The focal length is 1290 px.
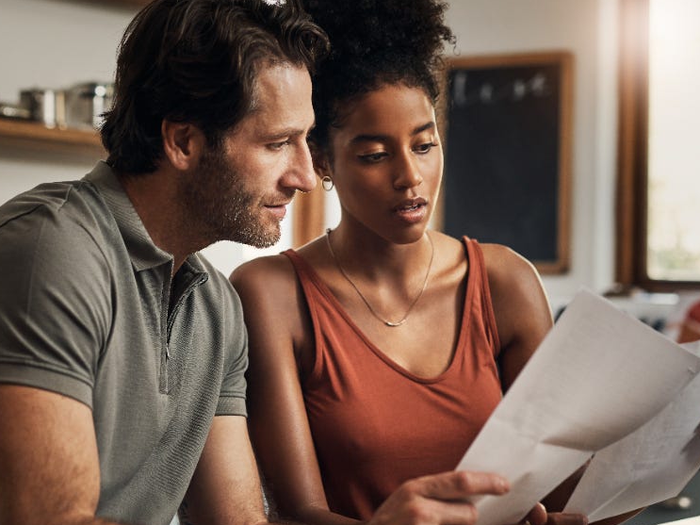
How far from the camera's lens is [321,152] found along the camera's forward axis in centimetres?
171

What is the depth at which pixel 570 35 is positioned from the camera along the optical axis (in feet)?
14.2

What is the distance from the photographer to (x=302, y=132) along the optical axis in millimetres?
1462

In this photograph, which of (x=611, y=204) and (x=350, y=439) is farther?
(x=611, y=204)

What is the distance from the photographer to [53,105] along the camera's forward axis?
331 cm

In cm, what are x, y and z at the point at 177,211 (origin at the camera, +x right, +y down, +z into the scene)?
(-19, -6, 144)

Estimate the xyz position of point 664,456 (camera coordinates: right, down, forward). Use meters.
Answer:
(0.31, 0.19, 1.27)

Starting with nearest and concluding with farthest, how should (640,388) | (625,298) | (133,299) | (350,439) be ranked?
(640,388) < (133,299) < (350,439) < (625,298)

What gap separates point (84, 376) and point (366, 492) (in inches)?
21.6

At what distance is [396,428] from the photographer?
1.63 meters

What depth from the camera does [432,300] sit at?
1.76 m

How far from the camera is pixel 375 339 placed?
1.70m

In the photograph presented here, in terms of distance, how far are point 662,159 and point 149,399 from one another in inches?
128

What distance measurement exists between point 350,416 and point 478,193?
292cm

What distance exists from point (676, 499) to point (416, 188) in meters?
1.61

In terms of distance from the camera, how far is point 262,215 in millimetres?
1436

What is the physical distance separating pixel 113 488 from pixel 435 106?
723 mm

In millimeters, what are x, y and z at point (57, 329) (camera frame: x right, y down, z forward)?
(-267, 61, 1181)

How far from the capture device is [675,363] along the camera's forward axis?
1.10m

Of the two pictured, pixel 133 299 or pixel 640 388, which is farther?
pixel 133 299

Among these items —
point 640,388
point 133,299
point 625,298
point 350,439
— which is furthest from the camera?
point 625,298

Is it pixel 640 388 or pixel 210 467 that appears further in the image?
pixel 210 467

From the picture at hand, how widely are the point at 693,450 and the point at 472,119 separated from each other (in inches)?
128
